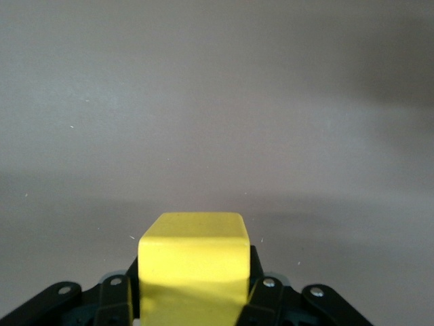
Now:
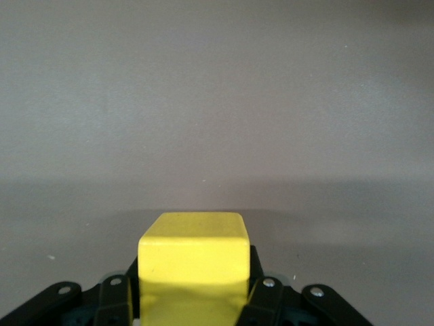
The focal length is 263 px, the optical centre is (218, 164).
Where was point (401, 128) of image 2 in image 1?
[376, 169]
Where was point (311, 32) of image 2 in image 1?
[325, 102]
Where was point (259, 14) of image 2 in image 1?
[293, 87]
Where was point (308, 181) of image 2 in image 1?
[314, 199]
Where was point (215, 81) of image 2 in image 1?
[260, 127]
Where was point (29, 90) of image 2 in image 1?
[130, 119]
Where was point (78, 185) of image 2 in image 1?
[157, 188]
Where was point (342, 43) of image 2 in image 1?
[344, 111]
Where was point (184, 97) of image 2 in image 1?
[238, 136]
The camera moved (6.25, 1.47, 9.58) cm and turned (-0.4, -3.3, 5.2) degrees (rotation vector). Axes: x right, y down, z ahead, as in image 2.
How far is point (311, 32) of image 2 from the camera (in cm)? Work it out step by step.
Match in image 1: (325, 102)
Lens distortion: small
Without the rotation = (325, 102) rotated by (0.4, 3.3, -5.2) degrees = (337, 88)
Parallax in y = 88 - 32 = 56 px
Pixels from centre = 88 - 164 = -76 px
Depth = (focal length × move down - pixels from centre × move ahead) / parallax = (263 × 1.47 - (-76) × 9.58) / 56 = (386.61 - (-728.08)) / 56 = 1114.69 / 56 = 19.9 cm
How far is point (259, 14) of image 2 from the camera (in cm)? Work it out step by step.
Match in image 1: (293, 87)
Lens distortion: small
Without the rotation = (293, 87) rotated by (0.4, 3.3, -5.2) degrees = (302, 76)
Parallax in y = 76 - 14 = 62 px
Pixels from centre = 76 - 164 = -88 px
Depth = (focal length × move down - pixels from centre × move ahead) / parallax = (263 × 1.47 - (-88) × 9.58) / 62 = (386.61 - (-843.04)) / 62 = 1229.65 / 62 = 19.8 cm
